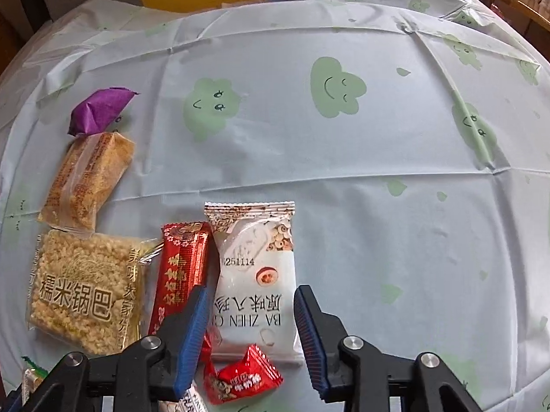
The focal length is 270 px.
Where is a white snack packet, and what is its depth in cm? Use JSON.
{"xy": [253, 304], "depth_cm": 12.9}
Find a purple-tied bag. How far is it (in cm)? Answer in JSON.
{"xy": [94, 113], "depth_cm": 17.6}
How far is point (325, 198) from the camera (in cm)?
15.3
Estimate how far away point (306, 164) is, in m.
0.162
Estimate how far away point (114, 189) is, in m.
0.178
